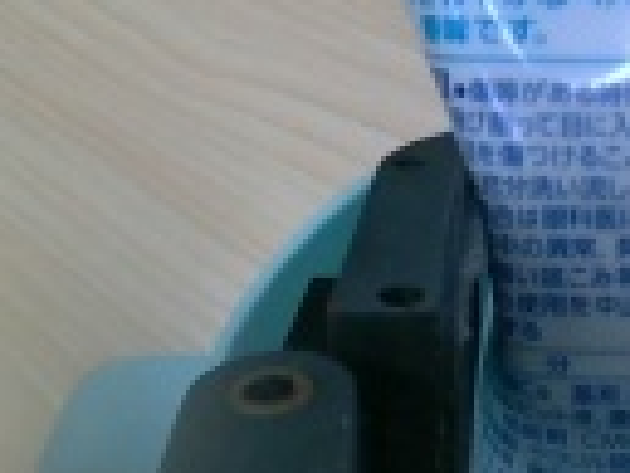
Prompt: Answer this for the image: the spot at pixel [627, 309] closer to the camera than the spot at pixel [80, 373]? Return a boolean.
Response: true

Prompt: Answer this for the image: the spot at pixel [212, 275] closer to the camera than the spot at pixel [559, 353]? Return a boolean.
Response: false

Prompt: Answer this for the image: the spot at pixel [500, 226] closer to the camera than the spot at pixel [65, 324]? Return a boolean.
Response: true

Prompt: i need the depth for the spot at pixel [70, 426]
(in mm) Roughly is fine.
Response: 252

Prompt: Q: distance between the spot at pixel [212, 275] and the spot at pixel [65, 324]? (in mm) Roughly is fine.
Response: 37

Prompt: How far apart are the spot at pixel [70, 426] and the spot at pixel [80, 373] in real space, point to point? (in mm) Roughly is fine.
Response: 15

